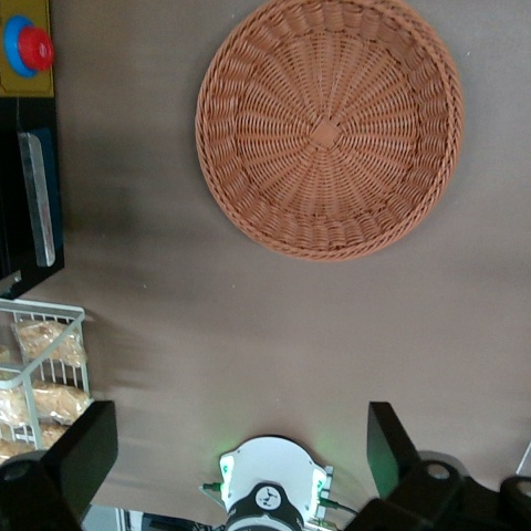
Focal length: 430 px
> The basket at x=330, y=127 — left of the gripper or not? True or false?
False
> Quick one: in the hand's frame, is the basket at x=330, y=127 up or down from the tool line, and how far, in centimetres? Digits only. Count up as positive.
16.2
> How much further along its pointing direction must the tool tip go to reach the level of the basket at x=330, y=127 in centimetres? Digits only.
37.4
